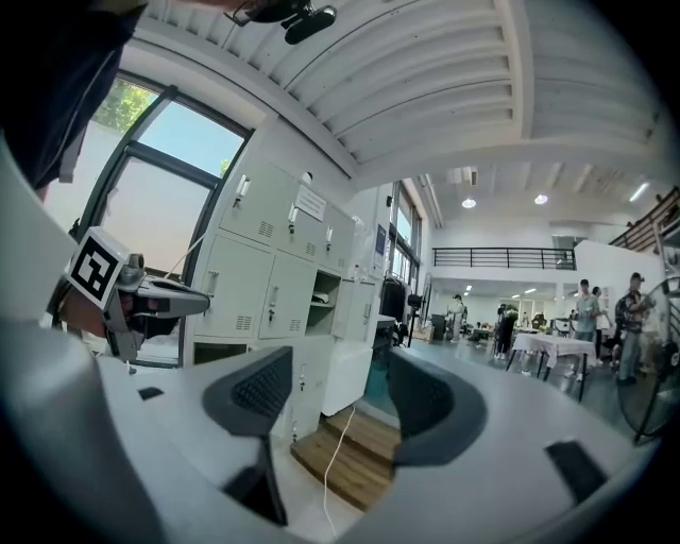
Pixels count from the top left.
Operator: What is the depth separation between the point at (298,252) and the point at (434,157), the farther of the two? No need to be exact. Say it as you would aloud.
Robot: thirty-five centimetres
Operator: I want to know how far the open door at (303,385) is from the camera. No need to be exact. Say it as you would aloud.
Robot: eighty-nine centimetres
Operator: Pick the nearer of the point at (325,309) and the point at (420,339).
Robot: the point at (325,309)
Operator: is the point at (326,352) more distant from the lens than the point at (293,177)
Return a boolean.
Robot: true
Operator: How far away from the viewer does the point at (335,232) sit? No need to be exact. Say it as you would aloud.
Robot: one hundred nine centimetres
